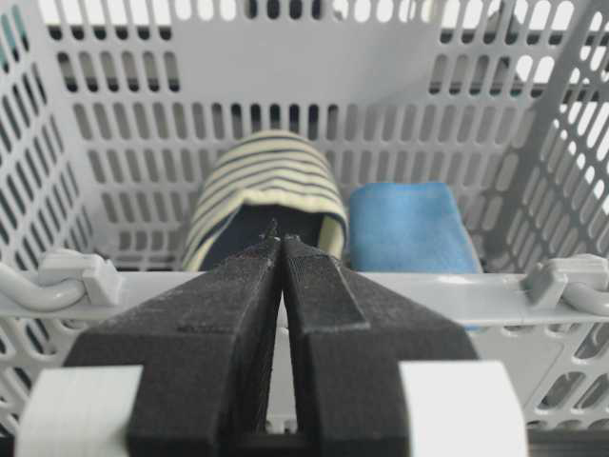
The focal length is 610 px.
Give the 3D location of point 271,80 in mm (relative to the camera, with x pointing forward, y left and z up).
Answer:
(454, 16, 108)

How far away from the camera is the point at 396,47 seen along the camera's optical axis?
0.438 meters

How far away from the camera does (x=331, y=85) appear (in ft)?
1.505

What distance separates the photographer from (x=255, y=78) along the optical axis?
17.82 inches

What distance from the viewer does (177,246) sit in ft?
1.847

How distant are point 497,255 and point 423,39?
0.226 metres

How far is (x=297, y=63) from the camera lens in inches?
17.53

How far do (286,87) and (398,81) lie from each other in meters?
0.084

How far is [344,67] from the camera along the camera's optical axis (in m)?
0.448

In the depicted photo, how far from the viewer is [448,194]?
0.452 metres

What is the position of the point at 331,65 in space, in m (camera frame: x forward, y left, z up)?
(0.447, -0.028, 0.118)

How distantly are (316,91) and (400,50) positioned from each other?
0.069 meters

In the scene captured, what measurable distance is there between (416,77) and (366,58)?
0.042m

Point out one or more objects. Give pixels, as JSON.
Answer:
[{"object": "slipper", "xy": [268, 186]}, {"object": "blue cloth", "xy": [406, 227]}]

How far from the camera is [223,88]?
0.458 meters
